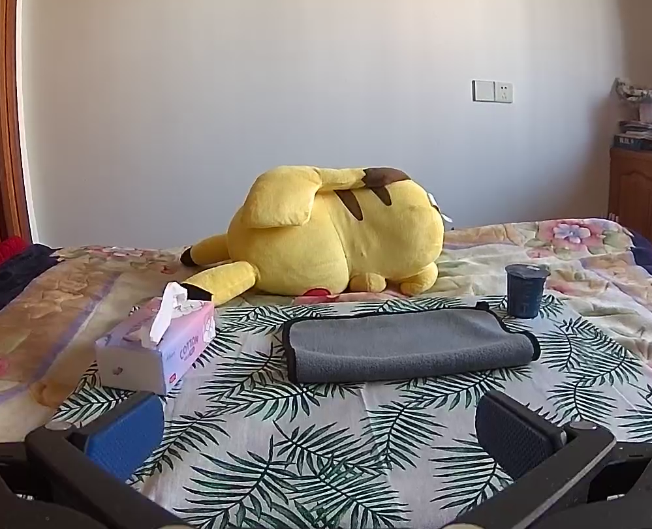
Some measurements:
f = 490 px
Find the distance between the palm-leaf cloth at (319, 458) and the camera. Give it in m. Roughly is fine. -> 0.4
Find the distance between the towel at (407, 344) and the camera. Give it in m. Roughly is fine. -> 0.5
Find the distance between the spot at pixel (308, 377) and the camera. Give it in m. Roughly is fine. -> 0.5
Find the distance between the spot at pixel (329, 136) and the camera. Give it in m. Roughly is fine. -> 1.7
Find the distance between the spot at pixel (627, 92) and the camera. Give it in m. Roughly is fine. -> 1.6
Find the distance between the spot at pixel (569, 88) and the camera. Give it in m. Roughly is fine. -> 1.7
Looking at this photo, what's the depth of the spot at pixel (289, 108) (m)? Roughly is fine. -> 1.6
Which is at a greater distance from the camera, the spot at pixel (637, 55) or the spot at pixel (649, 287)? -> spot at pixel (637, 55)
